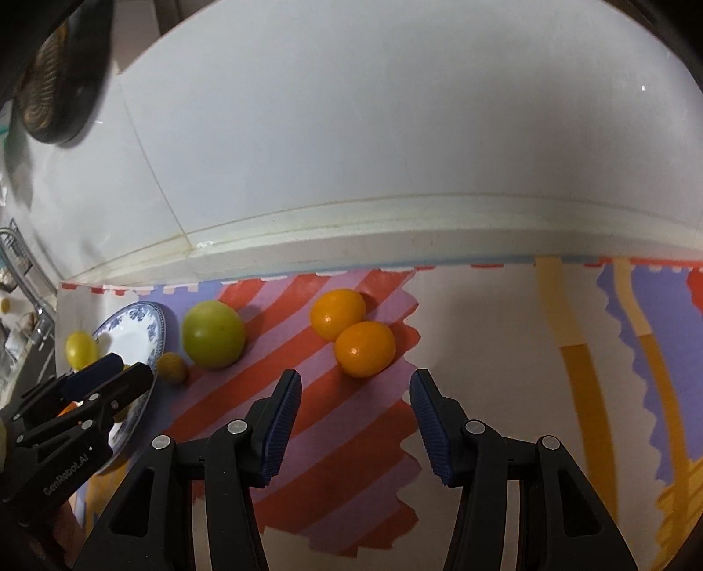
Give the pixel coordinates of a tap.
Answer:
[25, 286]

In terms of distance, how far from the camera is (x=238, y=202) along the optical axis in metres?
0.196

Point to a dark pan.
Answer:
(58,79)

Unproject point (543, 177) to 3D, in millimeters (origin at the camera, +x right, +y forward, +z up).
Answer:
(135, 144, 90)

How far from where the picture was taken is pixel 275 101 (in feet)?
0.439

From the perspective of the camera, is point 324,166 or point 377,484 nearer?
point 377,484

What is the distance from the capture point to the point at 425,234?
0.598 feet

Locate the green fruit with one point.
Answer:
(214,334)

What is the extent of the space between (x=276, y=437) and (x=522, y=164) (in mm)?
208

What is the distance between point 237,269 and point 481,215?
20.9 centimetres

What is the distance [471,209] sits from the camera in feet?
0.569

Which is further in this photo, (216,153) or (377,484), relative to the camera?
(216,153)

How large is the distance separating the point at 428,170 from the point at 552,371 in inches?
6.03

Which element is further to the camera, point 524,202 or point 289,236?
point 289,236

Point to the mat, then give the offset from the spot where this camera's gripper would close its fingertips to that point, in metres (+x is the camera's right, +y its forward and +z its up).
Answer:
(570,374), offset (0.133, -0.004, -0.008)

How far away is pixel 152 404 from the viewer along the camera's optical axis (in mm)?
165

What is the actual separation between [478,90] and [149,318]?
0.350 meters

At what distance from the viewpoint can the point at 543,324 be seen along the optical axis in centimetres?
15.2

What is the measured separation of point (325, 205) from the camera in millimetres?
193

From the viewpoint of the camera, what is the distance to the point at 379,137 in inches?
5.87

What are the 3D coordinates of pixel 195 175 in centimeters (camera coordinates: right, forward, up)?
(-13.2, 17.7, 10.4)
